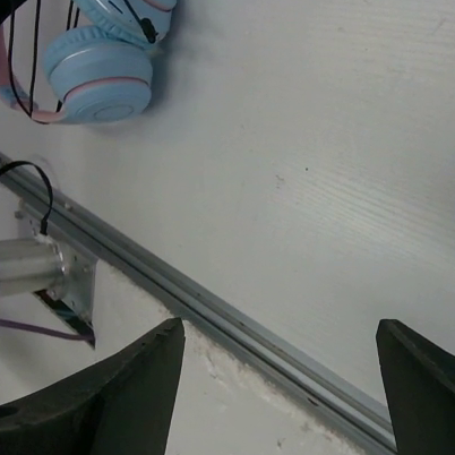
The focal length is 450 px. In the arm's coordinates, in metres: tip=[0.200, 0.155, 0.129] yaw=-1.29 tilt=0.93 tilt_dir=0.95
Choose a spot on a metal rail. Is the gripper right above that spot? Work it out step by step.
Metal rail: pixel (320, 392)
Going straight down, the gripper lands at: (438, 268)
Offset right in the picture ≈ -0.085 m
Offset up in the picture ≈ -0.103 m
Picture right, in the arm's axes = (cos(yaw), sin(yaw)) = (cos(-1.29), sin(-1.29)) = (0.277, -0.961)
Picture up, in the arm's axes = (-sin(yaw), cos(yaw)) = (0.961, 0.277)
Move = offset right * picture right + offset up * picture up = -0.085 * (0.277, -0.961) + (-0.103) * (0.961, 0.277) = (-0.123, 0.053) m
Goal = tip + move = (0.200, 0.155) + (-0.123, 0.053) = (0.077, 0.208) m
Distance to move = sqrt((-0.123)^2 + 0.053^2) = 0.134 m
Lined up (within 0.02 m)? 0.134 >= 0.02, so no
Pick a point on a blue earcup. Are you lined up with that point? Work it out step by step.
Blue earcup: pixel (100, 75)
Going straight down, the gripper lands at: (438, 268)
Offset right in the picture ≈ -0.243 m
Offset up in the picture ≈ 0.133 m
Picture right, in the arm's axes = (cos(yaw), sin(yaw)) = (cos(-1.29), sin(-1.29)) = (0.277, -0.961)
Picture up, in the arm's axes = (-sin(yaw), cos(yaw)) = (0.961, 0.277)
Move = offset right * picture right + offset up * picture up = -0.243 * (0.277, -0.961) + 0.133 * (0.961, 0.277) = (0.061, 0.270) m
Goal = tip + move = (0.200, 0.155) + (0.061, 0.270) = (0.261, 0.425) m
Distance to move = sqrt(0.061^2 + 0.270^2) = 0.277 m
Lined up (within 0.02 m)? 0.277 >= 0.02, so no
